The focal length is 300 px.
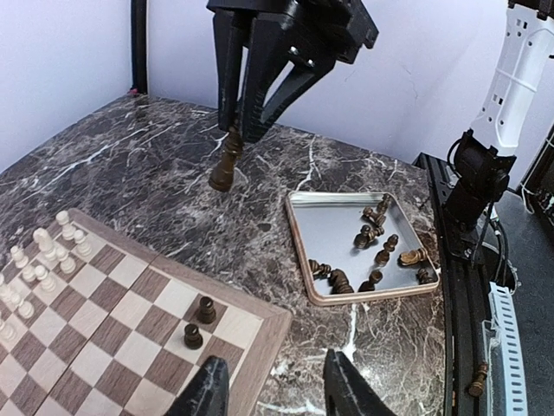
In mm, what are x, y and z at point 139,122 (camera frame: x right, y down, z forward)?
(-256, -170, 531)

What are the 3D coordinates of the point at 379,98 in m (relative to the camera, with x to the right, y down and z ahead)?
(0.228, -0.230, 0.561)

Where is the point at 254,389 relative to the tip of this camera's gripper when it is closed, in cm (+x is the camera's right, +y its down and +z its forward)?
(-1.4, 8.3, 10.6)

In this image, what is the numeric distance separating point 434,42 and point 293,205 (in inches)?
17.01

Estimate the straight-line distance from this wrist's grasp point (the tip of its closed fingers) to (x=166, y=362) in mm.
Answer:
153

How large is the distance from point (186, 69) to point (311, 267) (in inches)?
23.17

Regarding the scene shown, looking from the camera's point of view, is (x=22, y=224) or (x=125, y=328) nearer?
(x=125, y=328)

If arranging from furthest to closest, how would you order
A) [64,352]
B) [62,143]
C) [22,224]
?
[62,143], [22,224], [64,352]

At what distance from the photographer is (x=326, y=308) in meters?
0.290

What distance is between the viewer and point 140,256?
27.4 centimetres

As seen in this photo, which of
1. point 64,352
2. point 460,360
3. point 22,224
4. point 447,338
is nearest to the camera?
point 64,352

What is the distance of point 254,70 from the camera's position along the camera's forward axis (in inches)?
5.99

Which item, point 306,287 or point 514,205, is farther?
point 514,205

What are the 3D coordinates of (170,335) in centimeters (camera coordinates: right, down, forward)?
(-8.1, 10.4, 22.1)

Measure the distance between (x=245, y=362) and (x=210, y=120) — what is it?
471 mm

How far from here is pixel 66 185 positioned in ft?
1.216

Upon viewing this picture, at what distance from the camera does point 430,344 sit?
263 mm

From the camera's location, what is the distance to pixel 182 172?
1.396 ft

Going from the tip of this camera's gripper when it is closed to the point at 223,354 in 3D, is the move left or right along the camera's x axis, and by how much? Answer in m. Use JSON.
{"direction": "left", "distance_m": 0.039}

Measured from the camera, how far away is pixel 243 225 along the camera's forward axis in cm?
36.3

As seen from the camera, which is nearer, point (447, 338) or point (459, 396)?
point (459, 396)

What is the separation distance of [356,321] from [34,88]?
0.647m

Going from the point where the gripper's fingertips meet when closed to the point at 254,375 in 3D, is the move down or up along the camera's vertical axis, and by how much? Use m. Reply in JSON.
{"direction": "down", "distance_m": 0.076}

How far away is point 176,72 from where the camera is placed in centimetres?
66.9

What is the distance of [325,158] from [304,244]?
0.216 meters

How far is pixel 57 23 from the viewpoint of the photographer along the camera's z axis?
1.283ft

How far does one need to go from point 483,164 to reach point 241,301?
34.9 cm
